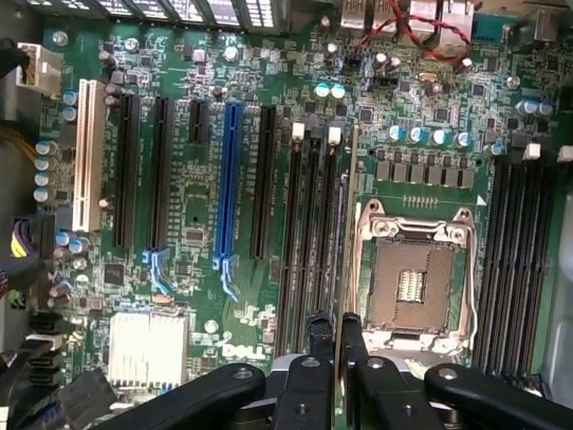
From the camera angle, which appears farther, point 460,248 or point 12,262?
point 460,248

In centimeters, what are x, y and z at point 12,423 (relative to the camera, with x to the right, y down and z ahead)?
(-14.6, 11.0, 22.4)

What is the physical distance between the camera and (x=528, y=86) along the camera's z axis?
0.809 feet

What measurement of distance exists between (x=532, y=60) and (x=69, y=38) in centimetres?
27.8

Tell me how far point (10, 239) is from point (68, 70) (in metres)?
0.104

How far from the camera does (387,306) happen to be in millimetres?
255

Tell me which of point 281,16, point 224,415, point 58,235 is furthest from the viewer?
point 58,235

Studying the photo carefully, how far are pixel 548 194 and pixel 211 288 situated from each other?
0.214 metres

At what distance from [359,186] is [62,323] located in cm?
20.1

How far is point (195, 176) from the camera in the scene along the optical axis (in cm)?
25.3

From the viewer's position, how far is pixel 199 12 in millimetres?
224

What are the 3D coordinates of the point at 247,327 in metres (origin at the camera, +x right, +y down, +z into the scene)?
(-0.024, 0.070, 0.259)

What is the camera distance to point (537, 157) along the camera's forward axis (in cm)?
23.1

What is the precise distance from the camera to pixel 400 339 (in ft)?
0.838

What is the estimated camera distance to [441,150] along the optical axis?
24.9cm

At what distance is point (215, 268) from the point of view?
240 millimetres

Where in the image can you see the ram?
(348, 229)

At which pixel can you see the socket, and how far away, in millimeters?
[409,288], 255 millimeters

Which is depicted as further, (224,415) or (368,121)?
(368,121)
